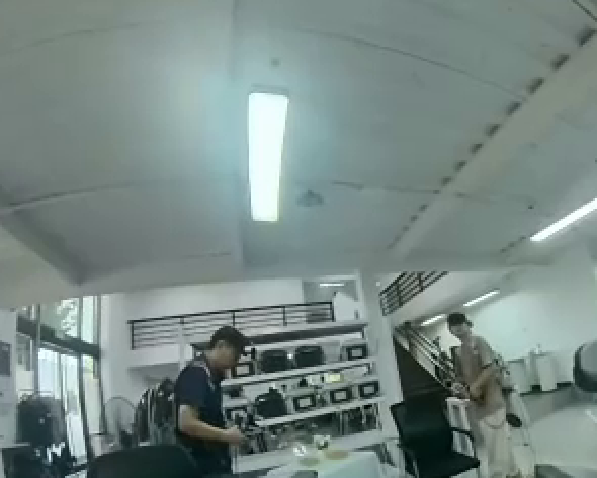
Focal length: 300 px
Comparing the surface at column 304, row 272 and the surface at column 278, row 412, the smaller distance from the camera belongs to the surface at column 278, row 412.
The estimated distance from the surface at column 304, row 272 to the surface at column 278, row 167 is 7 feet.
From where the picture was taken, the surface at column 260, row 213 is about 8 feet away.
A straight line from the surface at column 343, row 246 to the surface at column 302, row 179 would be 5 feet long.
